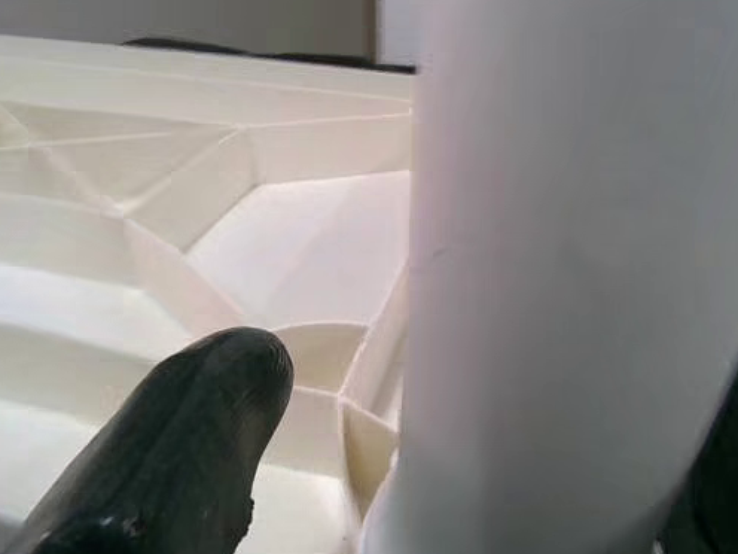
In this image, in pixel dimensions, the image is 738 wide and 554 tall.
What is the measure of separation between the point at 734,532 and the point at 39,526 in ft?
0.235

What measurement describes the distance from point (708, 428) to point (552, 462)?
18mm

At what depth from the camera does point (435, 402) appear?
0.059 m

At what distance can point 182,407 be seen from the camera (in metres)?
0.070

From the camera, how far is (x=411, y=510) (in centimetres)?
6.6

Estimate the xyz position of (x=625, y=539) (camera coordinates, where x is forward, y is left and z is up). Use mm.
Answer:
(61, -27, -28)

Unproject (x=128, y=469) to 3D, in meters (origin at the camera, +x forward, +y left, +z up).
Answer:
(0.061, 0.024, -0.019)

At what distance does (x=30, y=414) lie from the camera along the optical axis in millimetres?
159

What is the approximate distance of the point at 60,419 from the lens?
157mm

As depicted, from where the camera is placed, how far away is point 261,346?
0.090 metres

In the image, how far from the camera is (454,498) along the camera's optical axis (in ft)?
0.199

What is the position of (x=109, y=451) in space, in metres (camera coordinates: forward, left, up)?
(0.063, 0.027, -0.018)

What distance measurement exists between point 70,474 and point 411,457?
35 mm

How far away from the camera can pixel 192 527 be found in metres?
0.062

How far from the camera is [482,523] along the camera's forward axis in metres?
0.060
